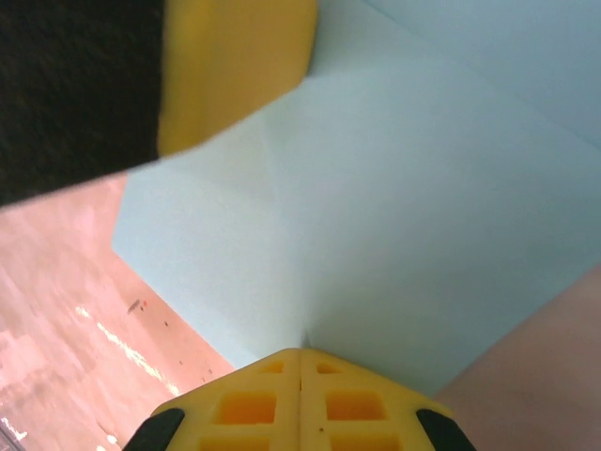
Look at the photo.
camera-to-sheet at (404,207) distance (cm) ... 7.0
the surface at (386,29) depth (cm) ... 6.3
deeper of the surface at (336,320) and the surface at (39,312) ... surface at (39,312)
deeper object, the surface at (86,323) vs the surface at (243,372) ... surface at (86,323)
